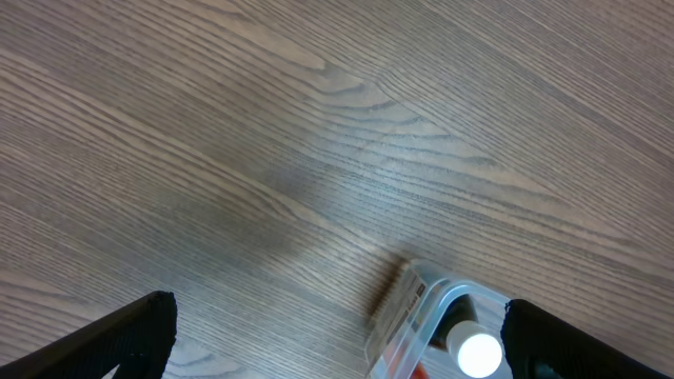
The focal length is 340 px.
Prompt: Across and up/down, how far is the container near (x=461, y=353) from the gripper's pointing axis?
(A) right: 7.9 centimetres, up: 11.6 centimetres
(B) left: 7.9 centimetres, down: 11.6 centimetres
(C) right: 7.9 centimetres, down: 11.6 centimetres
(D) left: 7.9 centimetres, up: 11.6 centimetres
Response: (C) right: 7.9 centimetres, down: 11.6 centimetres

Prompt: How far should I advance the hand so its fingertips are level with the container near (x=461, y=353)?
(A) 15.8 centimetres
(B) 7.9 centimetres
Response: (B) 7.9 centimetres

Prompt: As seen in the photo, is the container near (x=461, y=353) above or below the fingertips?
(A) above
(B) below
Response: (B) below

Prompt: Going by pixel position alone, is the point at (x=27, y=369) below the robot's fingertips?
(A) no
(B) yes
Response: (B) yes

